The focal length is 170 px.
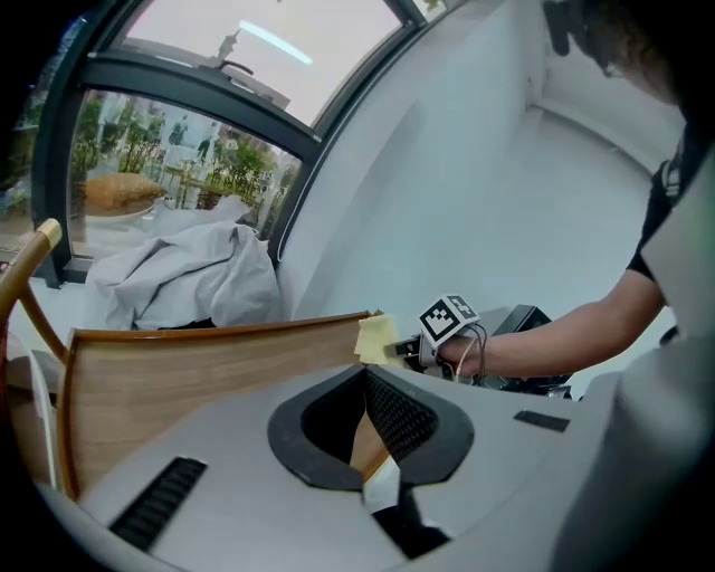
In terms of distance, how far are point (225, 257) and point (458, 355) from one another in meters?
0.626

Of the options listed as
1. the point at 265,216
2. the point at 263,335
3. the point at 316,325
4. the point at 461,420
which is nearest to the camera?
the point at 461,420

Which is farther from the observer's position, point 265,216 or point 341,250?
point 265,216

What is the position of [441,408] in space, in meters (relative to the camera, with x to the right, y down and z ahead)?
(0.033, 0.050, 0.055)

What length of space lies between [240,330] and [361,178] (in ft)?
1.449

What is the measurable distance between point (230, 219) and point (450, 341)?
875 mm

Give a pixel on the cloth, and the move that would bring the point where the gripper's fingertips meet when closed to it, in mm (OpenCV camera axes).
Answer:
[374,334], offset (26, 64, 267)

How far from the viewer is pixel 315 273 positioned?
508 mm

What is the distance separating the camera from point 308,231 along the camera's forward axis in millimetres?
530

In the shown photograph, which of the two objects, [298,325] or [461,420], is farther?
[298,325]

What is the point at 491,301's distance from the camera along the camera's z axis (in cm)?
96.0

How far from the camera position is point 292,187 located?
0.583 m

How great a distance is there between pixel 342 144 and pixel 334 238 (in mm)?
329

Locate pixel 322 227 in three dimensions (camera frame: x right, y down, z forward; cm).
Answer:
(-11.3, -17.0, 48.8)

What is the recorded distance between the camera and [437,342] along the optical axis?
0.243 m

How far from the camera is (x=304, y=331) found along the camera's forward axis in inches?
13.26

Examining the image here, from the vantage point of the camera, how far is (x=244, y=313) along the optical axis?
1.252 ft

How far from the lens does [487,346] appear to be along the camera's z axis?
0.711ft
